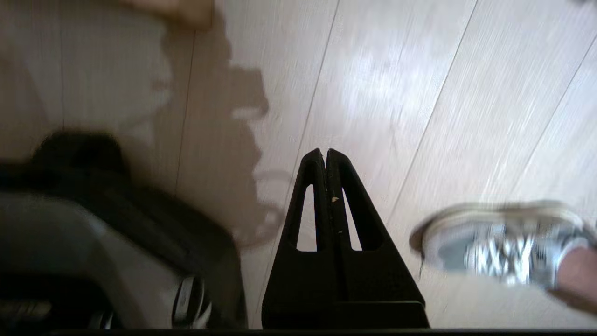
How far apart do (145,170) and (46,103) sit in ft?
0.621

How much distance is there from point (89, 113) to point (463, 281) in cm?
80.3

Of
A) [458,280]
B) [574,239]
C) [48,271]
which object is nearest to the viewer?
[48,271]

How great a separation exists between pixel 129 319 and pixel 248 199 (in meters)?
0.292

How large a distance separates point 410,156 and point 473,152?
12.4 cm

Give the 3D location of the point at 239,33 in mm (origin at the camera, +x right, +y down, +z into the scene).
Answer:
(-98, -219, 484)

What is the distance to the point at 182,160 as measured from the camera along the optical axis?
1.827 ft

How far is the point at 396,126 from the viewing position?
0.556 meters

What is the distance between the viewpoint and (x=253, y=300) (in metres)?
0.699

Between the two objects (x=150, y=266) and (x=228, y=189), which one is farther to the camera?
(x=228, y=189)

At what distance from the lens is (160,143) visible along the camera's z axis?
54.1 cm

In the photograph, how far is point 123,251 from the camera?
1.052ft

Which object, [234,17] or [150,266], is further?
[234,17]

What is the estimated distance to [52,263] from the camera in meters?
0.318

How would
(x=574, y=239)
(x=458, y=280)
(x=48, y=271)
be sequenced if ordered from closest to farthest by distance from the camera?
1. (x=48, y=271)
2. (x=574, y=239)
3. (x=458, y=280)

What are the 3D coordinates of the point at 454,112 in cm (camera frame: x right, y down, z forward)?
(28.5, -10.4, 55.0)

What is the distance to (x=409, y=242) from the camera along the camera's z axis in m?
0.660

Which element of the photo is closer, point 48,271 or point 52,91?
point 48,271

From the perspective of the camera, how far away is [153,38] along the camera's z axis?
480mm

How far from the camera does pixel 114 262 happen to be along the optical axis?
0.322 meters

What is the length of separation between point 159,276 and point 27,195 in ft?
0.493

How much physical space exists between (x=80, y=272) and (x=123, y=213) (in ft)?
0.254

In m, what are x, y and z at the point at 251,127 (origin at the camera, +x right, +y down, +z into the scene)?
(-0.087, -0.075, 0.541)
